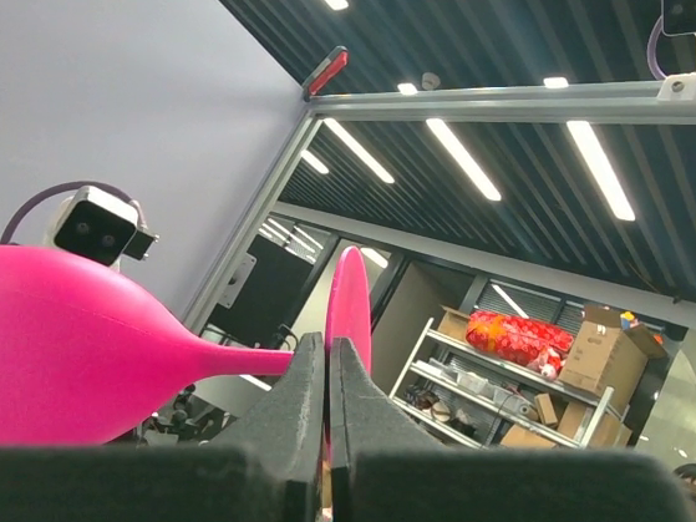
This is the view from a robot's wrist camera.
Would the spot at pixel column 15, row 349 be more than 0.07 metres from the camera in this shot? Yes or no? Yes.
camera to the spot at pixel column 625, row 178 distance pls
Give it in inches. About 122.6 inches from the camera.
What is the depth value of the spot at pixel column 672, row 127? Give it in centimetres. 257.8 centimetres.
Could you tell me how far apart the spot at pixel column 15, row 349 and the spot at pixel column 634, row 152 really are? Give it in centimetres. Best guess: 323.7 centimetres.
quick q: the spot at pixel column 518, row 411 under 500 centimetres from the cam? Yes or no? Yes.
